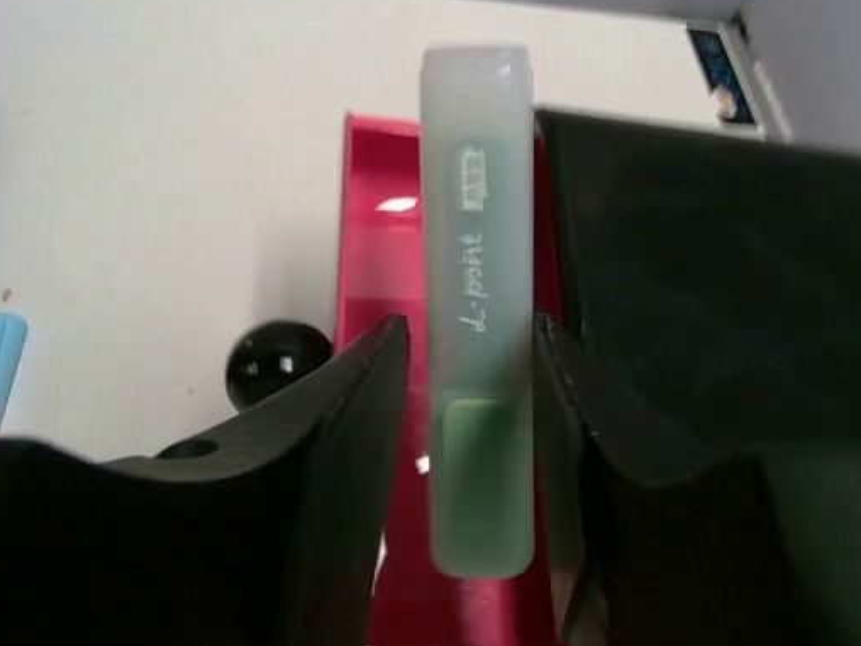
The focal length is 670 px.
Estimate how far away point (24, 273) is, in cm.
32.9
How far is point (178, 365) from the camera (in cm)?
32.6
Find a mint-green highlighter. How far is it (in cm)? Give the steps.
Pixel: (475, 87)
Opposite edges: (477, 48), (477, 577)
Size in the image = 577 − 48 = 529 px
Real size ≈ 10.9 cm
Depth = focal length × real size ÷ size in the image = 670 × 10.9 ÷ 529 = 13.8 cm
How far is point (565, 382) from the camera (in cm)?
10.3
